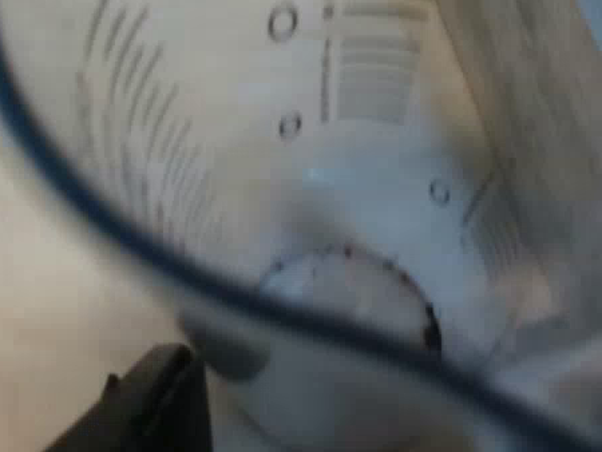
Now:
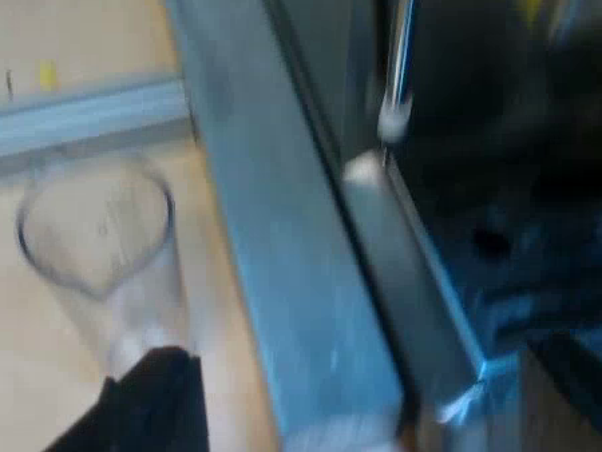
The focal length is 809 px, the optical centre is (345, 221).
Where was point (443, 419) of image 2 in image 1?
out of view
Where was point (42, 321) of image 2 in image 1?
[83, 252]
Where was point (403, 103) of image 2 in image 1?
out of view
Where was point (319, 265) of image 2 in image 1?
out of view
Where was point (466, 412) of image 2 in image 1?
out of view
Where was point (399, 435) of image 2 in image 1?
out of view
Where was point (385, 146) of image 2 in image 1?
out of view
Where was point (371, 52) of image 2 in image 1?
out of view
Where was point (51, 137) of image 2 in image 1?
out of view
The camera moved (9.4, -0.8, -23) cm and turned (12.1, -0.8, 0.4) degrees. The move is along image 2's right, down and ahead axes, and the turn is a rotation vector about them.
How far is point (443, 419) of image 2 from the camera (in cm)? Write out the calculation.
Same point in image 1: out of view, so can't triangulate
Depth by eye: about 31.3 cm
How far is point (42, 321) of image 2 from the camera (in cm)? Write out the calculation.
Same point in image 1: (83, 252)
Lens distortion: small
With the camera's turn undone = (83, 252) rotated by (-12.1, 0.8, -0.4) degrees = (88, 428)
Disparity in y = 428 - 321 = 107 px
Pixels from centre = 428 - 221 = 207 px
Depth = (focal length * move down - pixels from centre * move ahead) / disparity = (809 * (-0.8) - 207 * (-23)) / 107 = (-647.2 - (-4761)) / 107 = 4113.8 / 107 = 38.4 cm
